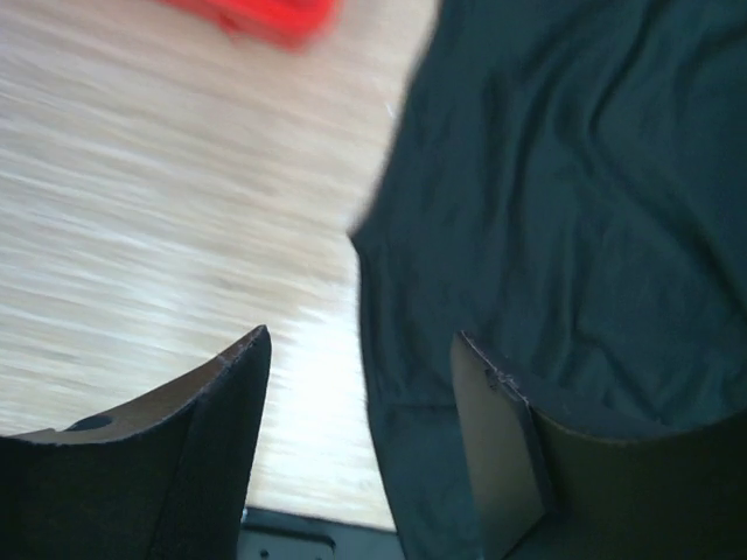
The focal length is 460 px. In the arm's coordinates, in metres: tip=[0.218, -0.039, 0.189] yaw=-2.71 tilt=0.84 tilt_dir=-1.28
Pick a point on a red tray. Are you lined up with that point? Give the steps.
Red tray: pixel (286, 22)
Spot straight below the gripper: (326, 297)
Error right in the image ≈ -0.026 m
Error up in the image ≈ 0.143 m
Image right, in the arm's axes = (cos(yaw), sin(yaw)) = (cos(-2.71), sin(-2.71)) = (-0.908, -0.418)
Image up, in the arm's axes = (-sin(yaw), cos(yaw)) = (0.418, -0.908)
Move = error right × image right + error up × image up = -0.026 × (-0.908, -0.418) + 0.143 × (0.418, -0.908) = (0.083, -0.119) m
Target = tip + move = (0.218, -0.039) + (0.083, -0.119) = (0.301, -0.158) m
Length of the move = √(0.083² + (-0.119)²) = 0.145 m
Lined up (within 0.02 m)? 0.145 ≥ 0.02, so no
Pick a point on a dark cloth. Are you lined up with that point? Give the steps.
Dark cloth: pixel (556, 216)
Spot straight below the gripper: (326, 297)
Error right in the image ≈ 0.169 m
Error up in the image ≈ 0.060 m
Image right, in the arm's axes = (cos(yaw), sin(yaw)) = (cos(-2.71), sin(-2.71)) = (-0.908, -0.418)
Image up, in the arm's axes = (-sin(yaw), cos(yaw)) = (0.418, -0.908)
Move = error right × image right + error up × image up = 0.169 × (-0.908, -0.418) + 0.060 × (0.418, -0.908) = (-0.128, -0.125) m
Target = tip + move = (0.218, -0.039) + (-0.128, -0.125) = (0.090, -0.164) m
Length of the move = √((-0.128)² + (-0.125)²) = 0.179 m
Lined up (within 0.02 m)? 0.179 ≥ 0.02, so no
